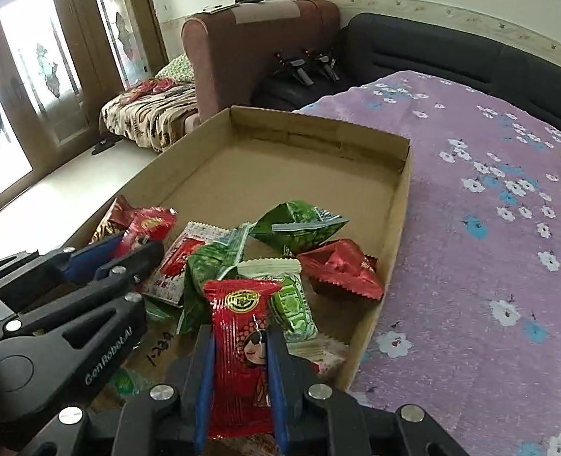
Which would the camera see as farther away: the spot at x=290, y=125 or the spot at x=292, y=390?
1: the spot at x=292, y=390 2: the spot at x=290, y=125
Answer: 2
Which would the camera see as farther away: the spot at x=190, y=429 or the spot at x=85, y=83?
1: the spot at x=190, y=429 2: the spot at x=85, y=83
Answer: 2
Which would the camera see as farther away: the spot at x=17, y=261 or the spot at x=428, y=109?
1: the spot at x=17, y=261 2: the spot at x=428, y=109
Answer: 2
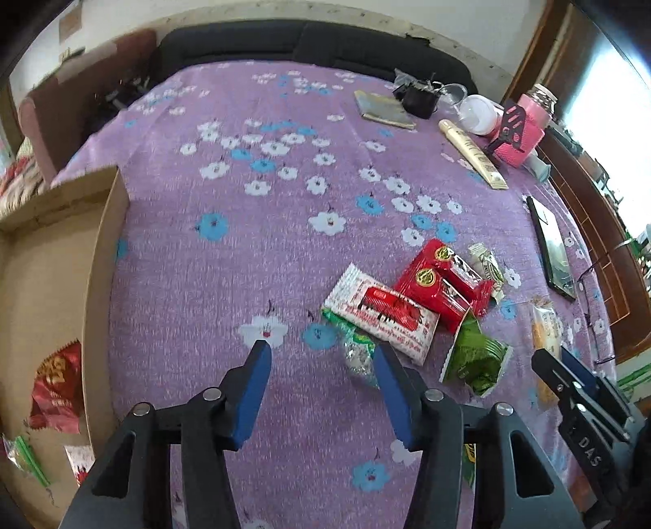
Which would the camera see as farther away: the spot at x=154, y=277 or the spot at x=338, y=241?
1: the spot at x=154, y=277 2: the spot at x=338, y=241
Answer: 2
Which would the camera see as farther away: the spot at x=305, y=404 or the spot at x=379, y=274?
1: the spot at x=379, y=274 2: the spot at x=305, y=404
Answer: 1
Which would the camera see as farther away: the spot at x=517, y=258 or the spot at x=402, y=101?
1: the spot at x=517, y=258 2: the spot at x=402, y=101
Answer: 2
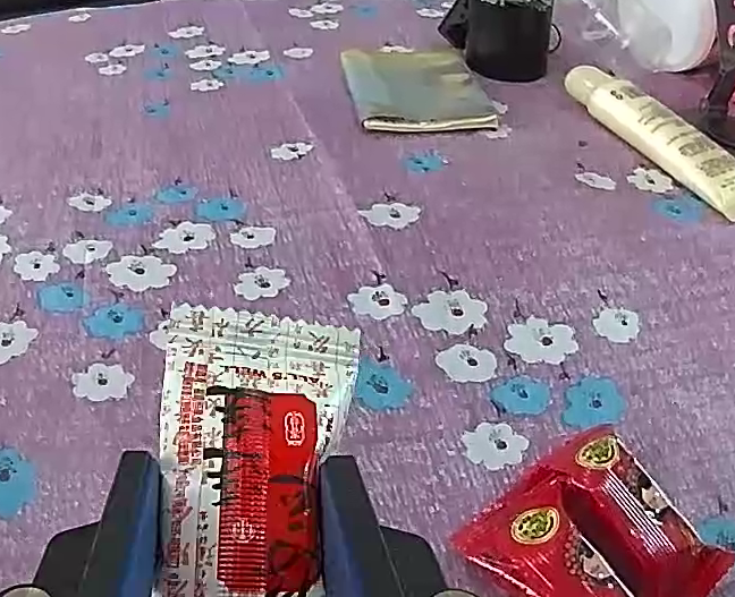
Which would the camera see as farther away: the spot at x=209, y=331 or the spot at x=549, y=58?
1: the spot at x=549, y=58 2: the spot at x=209, y=331
Answer: 1
Which would the camera see as farther away: the spot at x=151, y=436 or the spot at x=672, y=239?
1: the spot at x=151, y=436 2: the spot at x=672, y=239
Answer: 2
Which would the camera see as farther away: the spot at x=329, y=129 or the spot at x=347, y=26?
1: the spot at x=347, y=26 2: the spot at x=329, y=129
Answer: 1
